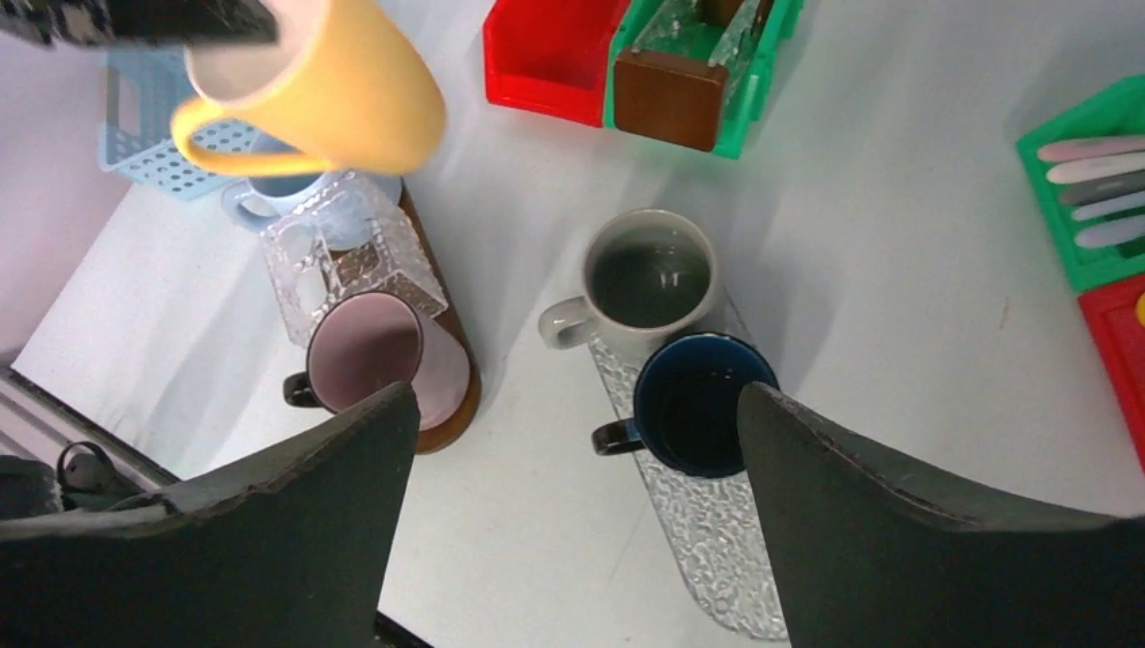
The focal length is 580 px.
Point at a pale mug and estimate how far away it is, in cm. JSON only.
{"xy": [650, 269], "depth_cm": 46.5}
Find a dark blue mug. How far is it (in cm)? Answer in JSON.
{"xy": [697, 374], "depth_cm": 42.0}
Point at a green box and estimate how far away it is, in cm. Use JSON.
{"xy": [1110, 114], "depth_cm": 37.8}
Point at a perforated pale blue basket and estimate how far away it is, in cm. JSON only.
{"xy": [141, 154], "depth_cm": 54.8}
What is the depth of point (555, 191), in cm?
52.3
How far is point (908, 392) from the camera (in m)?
0.404
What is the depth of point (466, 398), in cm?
44.9
